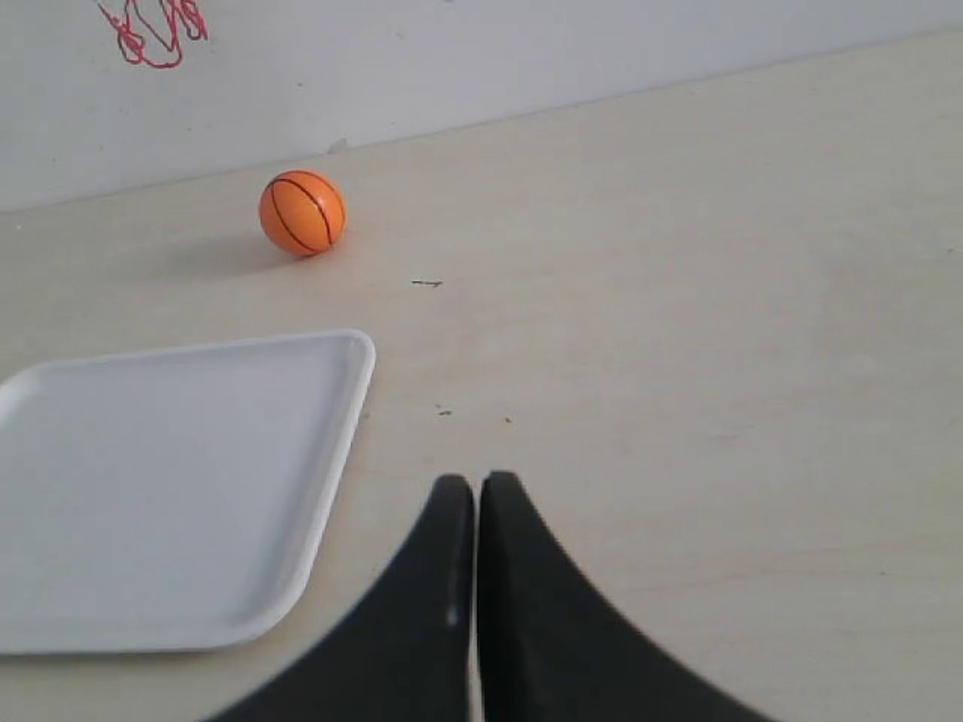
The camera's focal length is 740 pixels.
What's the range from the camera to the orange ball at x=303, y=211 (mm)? Close to 502 millimeters.
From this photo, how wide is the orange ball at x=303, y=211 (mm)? 58 millimeters wide.
